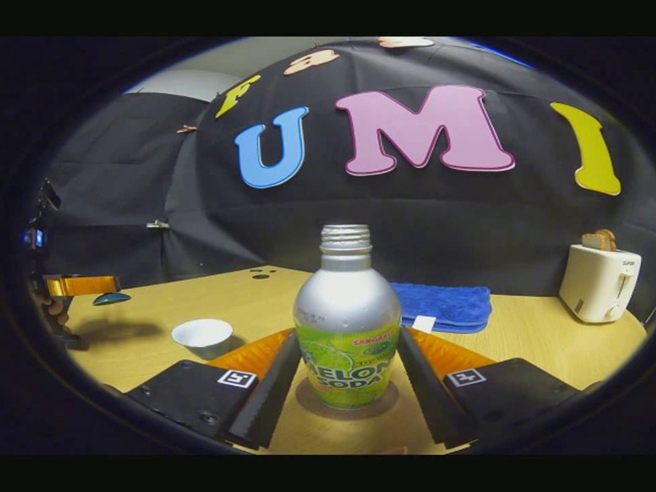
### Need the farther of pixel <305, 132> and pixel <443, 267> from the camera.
pixel <305, 132>

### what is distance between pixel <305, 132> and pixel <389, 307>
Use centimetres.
60.7

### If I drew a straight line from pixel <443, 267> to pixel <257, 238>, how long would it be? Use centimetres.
61.0

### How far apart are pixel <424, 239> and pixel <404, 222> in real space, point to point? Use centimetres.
6.7

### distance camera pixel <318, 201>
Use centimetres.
57.6

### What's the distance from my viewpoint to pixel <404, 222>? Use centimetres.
47.5

